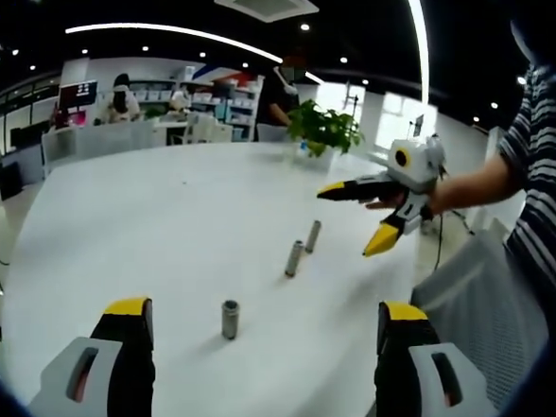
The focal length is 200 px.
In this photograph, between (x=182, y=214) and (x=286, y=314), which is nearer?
(x=286, y=314)

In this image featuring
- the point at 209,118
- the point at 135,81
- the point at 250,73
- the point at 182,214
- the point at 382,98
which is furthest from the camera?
the point at 250,73

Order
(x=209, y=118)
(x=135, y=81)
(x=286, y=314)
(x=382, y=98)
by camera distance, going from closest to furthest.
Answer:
(x=286, y=314) < (x=209, y=118) < (x=135, y=81) < (x=382, y=98)

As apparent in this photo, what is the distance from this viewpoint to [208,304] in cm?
20.6

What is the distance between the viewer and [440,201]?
0.234m

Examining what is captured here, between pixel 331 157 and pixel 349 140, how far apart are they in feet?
0.405

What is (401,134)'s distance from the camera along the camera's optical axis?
12.413 feet

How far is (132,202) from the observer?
37.5cm

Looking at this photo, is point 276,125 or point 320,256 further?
point 276,125

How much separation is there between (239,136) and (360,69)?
3352 millimetres

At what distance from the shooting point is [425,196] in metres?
0.229

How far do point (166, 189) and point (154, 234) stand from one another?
8.26 inches

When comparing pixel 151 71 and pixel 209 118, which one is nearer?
pixel 209 118

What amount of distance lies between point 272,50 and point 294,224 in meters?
5.065

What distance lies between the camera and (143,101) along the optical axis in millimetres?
3167

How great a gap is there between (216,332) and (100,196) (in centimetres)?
46.4

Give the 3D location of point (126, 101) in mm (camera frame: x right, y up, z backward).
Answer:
(-1641, 1176, -1485)

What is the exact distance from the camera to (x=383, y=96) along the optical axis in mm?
3804

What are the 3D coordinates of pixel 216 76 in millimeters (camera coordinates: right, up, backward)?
(-1561, 3418, -4176)

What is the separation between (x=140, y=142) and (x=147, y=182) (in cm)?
56.0

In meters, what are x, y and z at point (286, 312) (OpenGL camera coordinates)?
(0.010, -0.124, -0.218)

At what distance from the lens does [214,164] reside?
75.2cm

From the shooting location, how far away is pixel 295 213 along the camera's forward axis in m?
0.470
